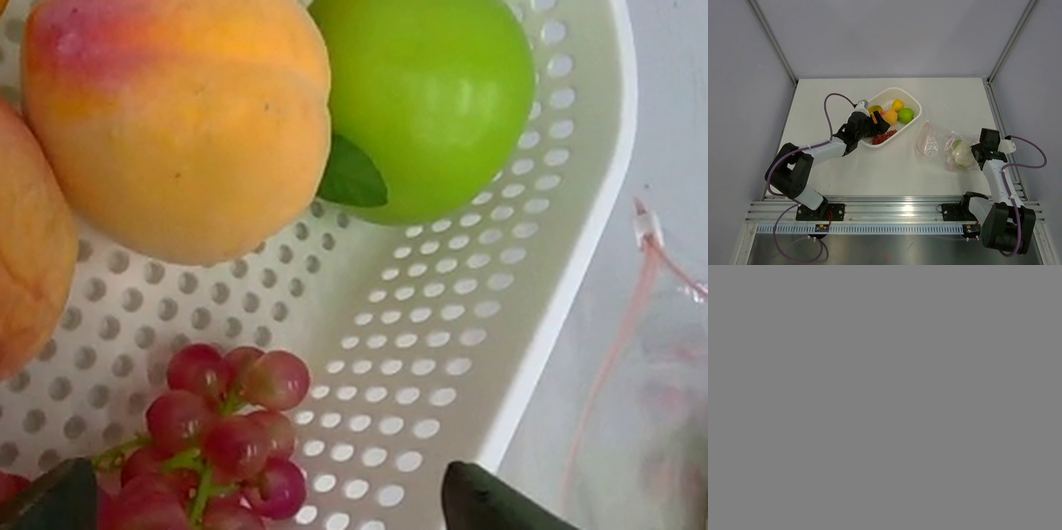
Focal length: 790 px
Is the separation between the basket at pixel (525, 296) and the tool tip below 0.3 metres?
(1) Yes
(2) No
1
